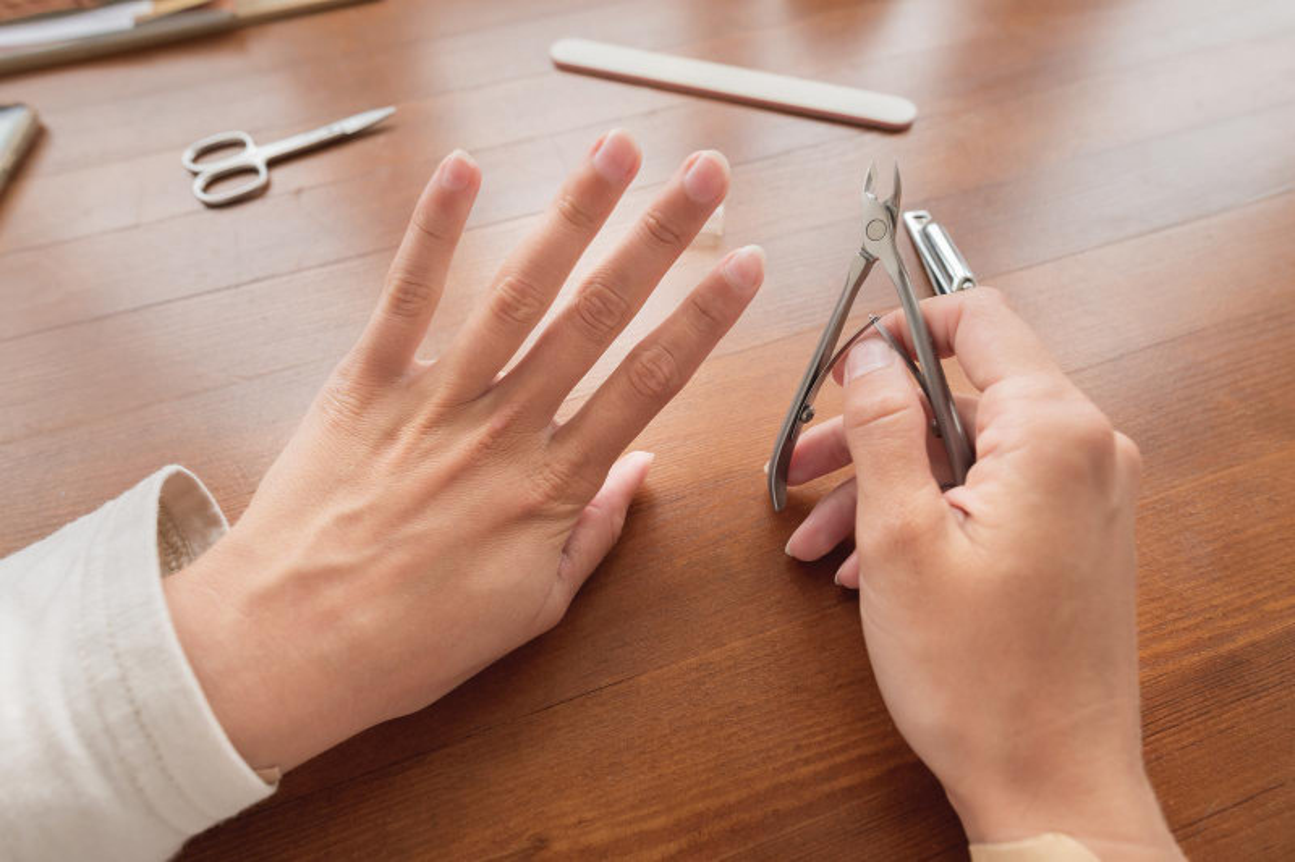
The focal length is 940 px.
Is the white nail file stick small enough across to fit a 30 mm opening? True or false?
True.

Guess how far the metal nail tool at (925, 350) is from the lens. (in mm) No need to be exact. Leave out the unit.
257

I'd like the real length of the metal nail tool at (925, 350), please. (in mm) No need to be exact. Leave out the unit.
103

